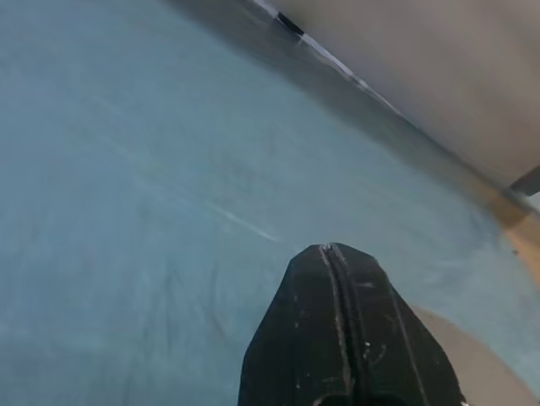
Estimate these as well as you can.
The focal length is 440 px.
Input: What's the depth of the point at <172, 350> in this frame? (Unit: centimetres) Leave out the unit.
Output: 15.6
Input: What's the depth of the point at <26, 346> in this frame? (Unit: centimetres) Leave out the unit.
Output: 12.7
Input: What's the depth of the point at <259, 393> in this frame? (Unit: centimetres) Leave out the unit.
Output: 6.0
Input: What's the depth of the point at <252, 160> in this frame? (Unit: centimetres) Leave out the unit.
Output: 29.6
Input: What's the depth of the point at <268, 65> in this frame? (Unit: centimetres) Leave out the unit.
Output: 46.7
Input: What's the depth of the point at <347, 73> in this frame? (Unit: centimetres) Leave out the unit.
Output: 68.4
